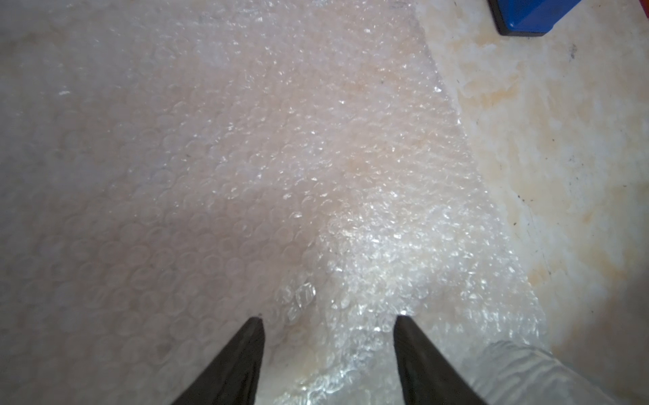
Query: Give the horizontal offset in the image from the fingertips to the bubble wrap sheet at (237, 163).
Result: Left by 50 mm.
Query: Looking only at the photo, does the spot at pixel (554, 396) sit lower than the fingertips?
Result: Yes.
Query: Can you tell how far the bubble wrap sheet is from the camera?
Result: About 126 mm.
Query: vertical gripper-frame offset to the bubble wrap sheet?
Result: Up by 48 mm.
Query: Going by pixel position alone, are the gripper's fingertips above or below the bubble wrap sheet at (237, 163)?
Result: Below.
